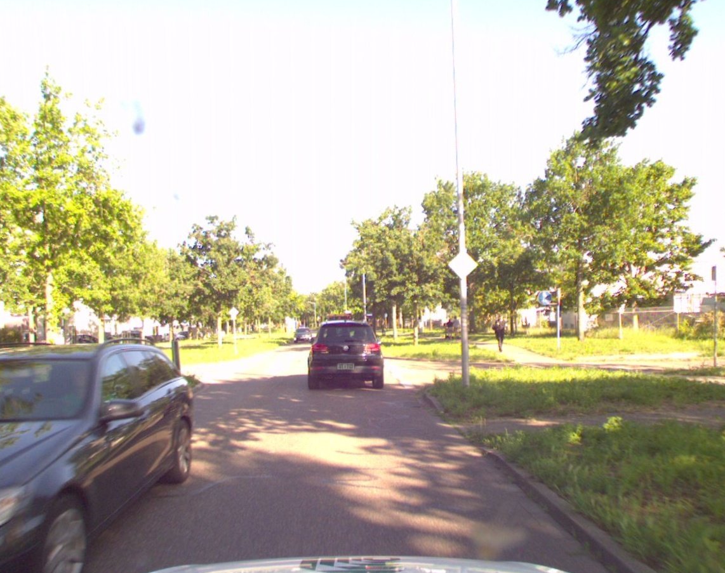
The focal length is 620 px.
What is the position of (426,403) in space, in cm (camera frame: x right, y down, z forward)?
(122, 229, 1201)

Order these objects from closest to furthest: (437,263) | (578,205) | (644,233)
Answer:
(578,205), (644,233), (437,263)

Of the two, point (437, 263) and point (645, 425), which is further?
point (437, 263)

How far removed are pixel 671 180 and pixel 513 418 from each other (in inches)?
1282

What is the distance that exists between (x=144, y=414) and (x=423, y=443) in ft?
13.5

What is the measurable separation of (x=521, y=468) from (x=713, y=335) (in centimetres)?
3006

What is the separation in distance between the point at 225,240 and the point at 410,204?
46.0 feet

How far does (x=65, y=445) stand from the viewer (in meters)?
3.74

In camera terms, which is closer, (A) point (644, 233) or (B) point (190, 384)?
(B) point (190, 384)

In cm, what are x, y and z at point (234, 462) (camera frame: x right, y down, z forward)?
(-148, 200, 689)

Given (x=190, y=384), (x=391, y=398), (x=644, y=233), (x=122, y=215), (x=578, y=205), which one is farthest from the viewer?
(x=644, y=233)

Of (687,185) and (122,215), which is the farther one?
(687,185)

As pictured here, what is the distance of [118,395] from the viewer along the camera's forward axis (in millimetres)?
5640

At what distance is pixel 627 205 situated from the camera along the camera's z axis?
29.4m

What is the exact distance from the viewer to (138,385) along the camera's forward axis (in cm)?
501

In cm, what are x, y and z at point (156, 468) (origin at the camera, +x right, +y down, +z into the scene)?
(-173, 151, 500)

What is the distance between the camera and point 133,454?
177 inches

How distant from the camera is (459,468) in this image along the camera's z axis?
6505 mm

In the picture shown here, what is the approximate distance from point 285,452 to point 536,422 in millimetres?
3722

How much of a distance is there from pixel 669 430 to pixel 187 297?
121 feet

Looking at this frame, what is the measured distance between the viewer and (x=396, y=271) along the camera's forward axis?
3465 centimetres

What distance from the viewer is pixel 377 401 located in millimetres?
12149

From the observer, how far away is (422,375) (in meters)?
18.3
